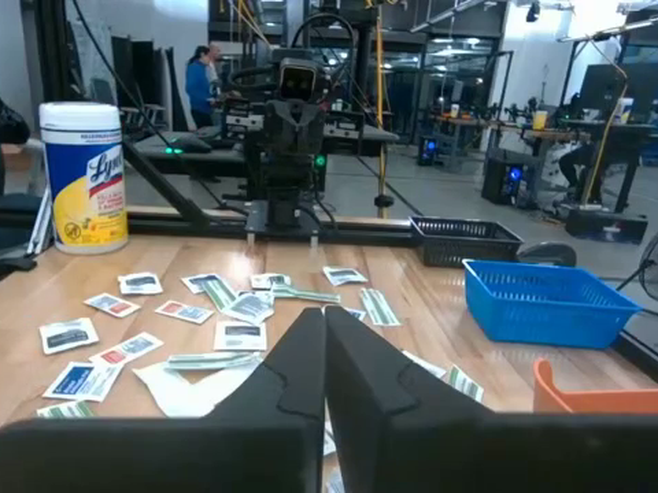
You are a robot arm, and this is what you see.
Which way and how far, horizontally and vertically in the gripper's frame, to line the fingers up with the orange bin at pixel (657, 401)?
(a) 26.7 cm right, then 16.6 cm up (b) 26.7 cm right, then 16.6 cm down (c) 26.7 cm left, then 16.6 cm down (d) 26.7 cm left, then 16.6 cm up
b
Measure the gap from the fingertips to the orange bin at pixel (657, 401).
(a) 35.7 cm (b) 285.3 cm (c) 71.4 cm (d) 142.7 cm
a
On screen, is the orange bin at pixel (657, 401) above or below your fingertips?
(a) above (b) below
b
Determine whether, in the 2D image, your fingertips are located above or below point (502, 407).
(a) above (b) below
a
